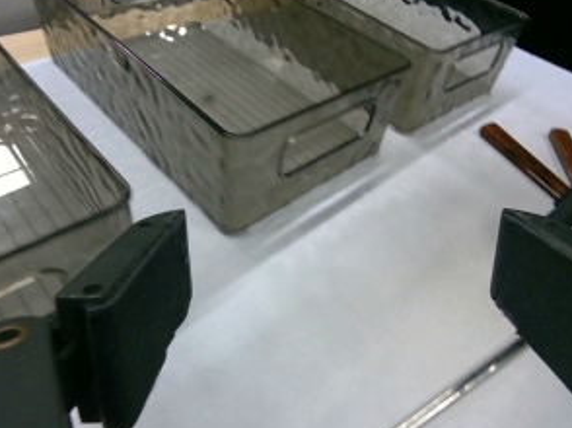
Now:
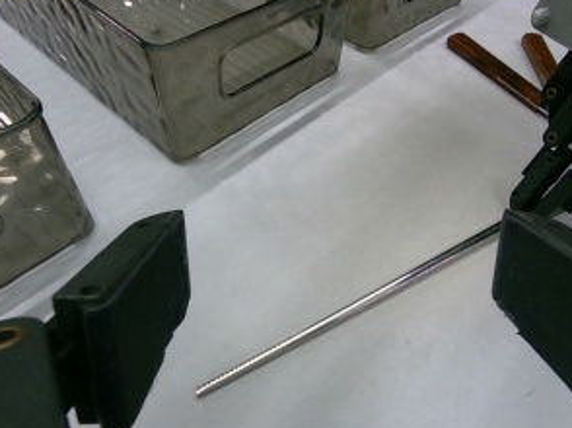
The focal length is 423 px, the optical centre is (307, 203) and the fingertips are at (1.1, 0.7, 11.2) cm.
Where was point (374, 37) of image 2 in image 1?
[413, 121]
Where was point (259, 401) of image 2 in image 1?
out of view
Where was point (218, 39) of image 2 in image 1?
[287, 128]
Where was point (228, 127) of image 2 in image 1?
[277, 202]
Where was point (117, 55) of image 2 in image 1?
[187, 132]
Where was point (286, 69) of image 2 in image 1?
[338, 151]
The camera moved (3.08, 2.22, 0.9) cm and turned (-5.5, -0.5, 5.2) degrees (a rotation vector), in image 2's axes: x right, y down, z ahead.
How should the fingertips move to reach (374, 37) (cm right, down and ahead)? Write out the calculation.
Same point in image 1: (413, 121)
Lens distortion: small
Corrected for the turn = (413, 121) rotated by (5.5, 0.5, -5.2) degrees = (410, 68)
Shift in x = 410 - 374 = 36 px
Pixels from centre = 410 - 307 = 103 px
Depth = (focal length · move right - pixels from centre · move ahead) / shift = (423 · 3.08 - 103 · 0.9) / 36 = (1302.84 - 92.7) / 36 = 1210.14 / 36 = 33.6 cm
Right of the camera = (x - centre x) · depth / focal length = (374 - 307) · 33.6 / 423 = 5.3 cm
Down from the camera = (y - centre y) · depth / focal length = (37 - 203) · 33.6 / 423 = -13.2 cm
From the fingertips = (right, down, depth) - fingertips = (5.3, -13.2, 33.6) - (1.1, 0.7, 11.2) = (4.2, -13.9, 22.4) cm
Between the fingers? no
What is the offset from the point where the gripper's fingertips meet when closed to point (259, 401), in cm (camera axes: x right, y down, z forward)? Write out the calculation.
Same point in image 1: out of view, so can't triangulate
Estimated depth ≈ 16.9 cm
Right of the camera = (x - centre x) · depth / focal length = (259 - 307) · 16.9 / 423 = -1.9 cm
Down from the camera = (y - centre y) · depth / focal length = (401 - 203) · 16.9 / 423 = 7.9 cm
From the fingertips = (right, down, depth) - fingertips = (-1.9, 7.9, 16.9) - (1.1, 0.7, 11.2) = (-3.0, 7.2, 5.7) cm
Between the fingers? no
